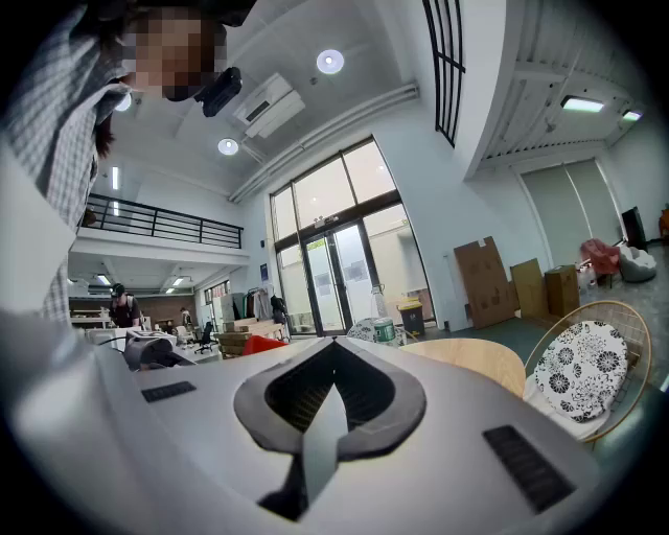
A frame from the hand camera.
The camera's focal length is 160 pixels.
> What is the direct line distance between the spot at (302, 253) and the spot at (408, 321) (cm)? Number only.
271.5
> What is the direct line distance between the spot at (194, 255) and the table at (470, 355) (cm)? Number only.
478.3
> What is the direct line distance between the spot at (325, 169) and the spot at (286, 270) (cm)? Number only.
279.0
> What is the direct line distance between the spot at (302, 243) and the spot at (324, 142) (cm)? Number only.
257.8
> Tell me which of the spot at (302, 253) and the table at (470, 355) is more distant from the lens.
spot at (302, 253)
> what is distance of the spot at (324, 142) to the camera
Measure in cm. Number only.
332.2
